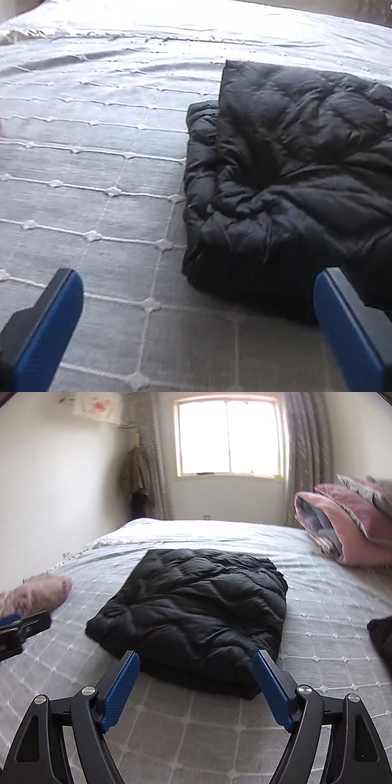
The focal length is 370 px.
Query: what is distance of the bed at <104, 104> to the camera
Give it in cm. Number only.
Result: 54.8
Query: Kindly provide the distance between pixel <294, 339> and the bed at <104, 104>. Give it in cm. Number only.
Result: 44.2
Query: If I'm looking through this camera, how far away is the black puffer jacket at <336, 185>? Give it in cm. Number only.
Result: 26.4
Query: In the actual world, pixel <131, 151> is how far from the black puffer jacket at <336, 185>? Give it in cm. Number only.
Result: 27.4
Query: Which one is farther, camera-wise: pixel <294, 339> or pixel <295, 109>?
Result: pixel <295, 109>
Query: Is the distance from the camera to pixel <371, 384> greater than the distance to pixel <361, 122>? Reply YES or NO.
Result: NO
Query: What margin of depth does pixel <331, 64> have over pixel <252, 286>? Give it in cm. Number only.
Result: 54.0
